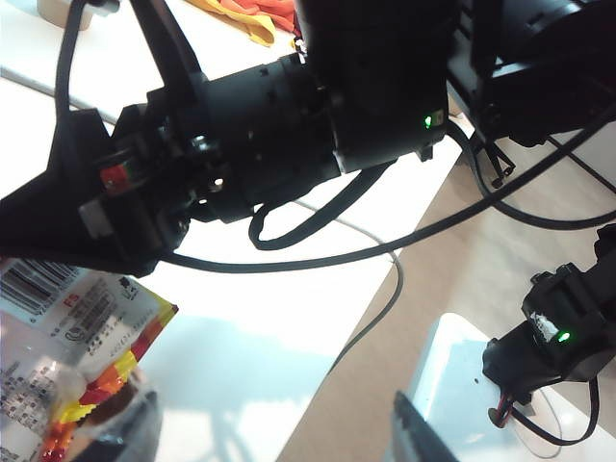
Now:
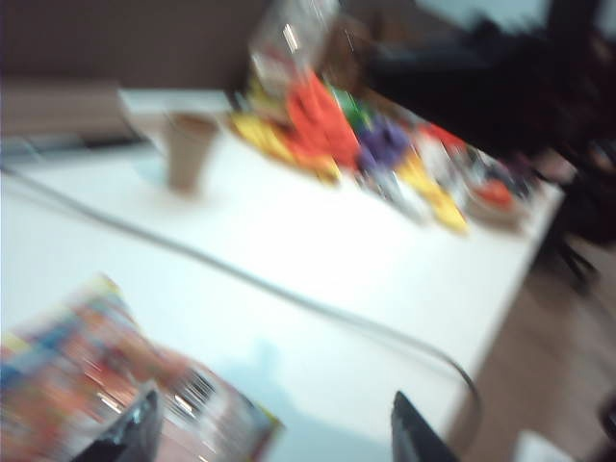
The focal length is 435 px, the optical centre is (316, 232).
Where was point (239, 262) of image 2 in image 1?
hidden
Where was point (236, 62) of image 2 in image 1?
out of view
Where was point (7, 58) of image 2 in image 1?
out of view
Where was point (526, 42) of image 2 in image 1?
moved
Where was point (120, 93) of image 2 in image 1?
out of view
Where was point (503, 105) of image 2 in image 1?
moved
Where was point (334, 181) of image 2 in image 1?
[267, 39]
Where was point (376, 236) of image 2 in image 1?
hidden
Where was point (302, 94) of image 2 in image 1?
out of view
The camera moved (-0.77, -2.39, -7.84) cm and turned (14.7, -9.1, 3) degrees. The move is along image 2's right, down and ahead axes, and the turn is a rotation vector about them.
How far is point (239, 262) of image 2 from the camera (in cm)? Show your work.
Same point in image 1: hidden, so can't triangulate
Depth by eye ≈ 56.0 cm
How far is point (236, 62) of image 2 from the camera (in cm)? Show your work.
Same point in image 1: out of view, so can't triangulate
Depth by eye ≈ 90.5 cm
